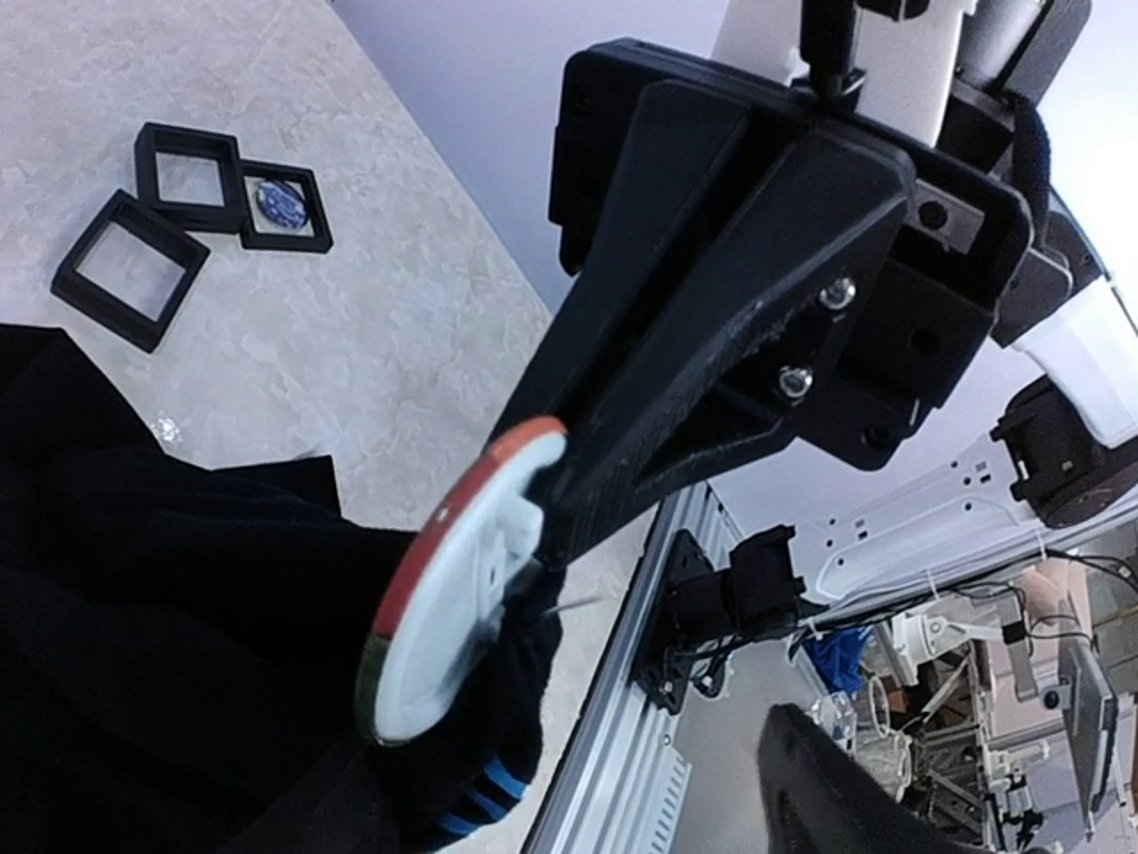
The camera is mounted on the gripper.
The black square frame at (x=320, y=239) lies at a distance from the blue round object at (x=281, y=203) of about 3.9 cm.
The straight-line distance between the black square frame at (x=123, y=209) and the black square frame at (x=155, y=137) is 6.5 cm.
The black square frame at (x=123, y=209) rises 1.8 cm from the tabletop.
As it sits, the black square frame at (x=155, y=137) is 2.0 cm tall.
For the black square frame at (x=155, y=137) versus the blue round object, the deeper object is the blue round object.
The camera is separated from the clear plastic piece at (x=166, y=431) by 27.1 cm.
